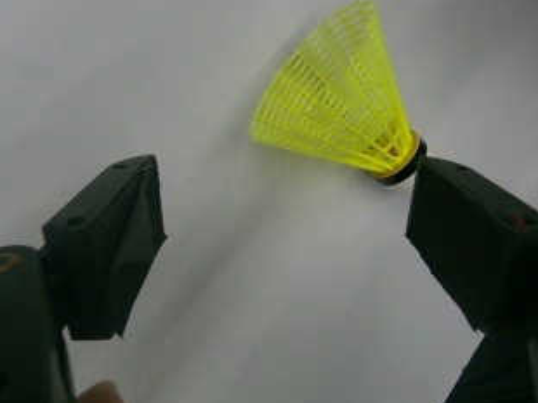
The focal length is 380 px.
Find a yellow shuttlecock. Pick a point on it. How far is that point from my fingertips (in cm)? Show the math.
Where the fingertips would meet: at (286, 188), depth ≈ 10.8 cm
Yellow shuttlecock: at (328, 115), depth ≈ 16.3 cm
Ahead = object depth − fingertip depth = 16.3 − 10.8 = 5.5 cm
Right of the fingertips ≈ 2.1 cm
Down from the fingertips ≈ -3.4 cm
Straight-line distance = √(ahead² + right² + down²) = √(5.5² + 2.1² + (-3.4)²) = 6.8 cm
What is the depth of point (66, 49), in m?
0.153
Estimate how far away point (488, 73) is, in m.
0.198
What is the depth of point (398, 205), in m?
0.185
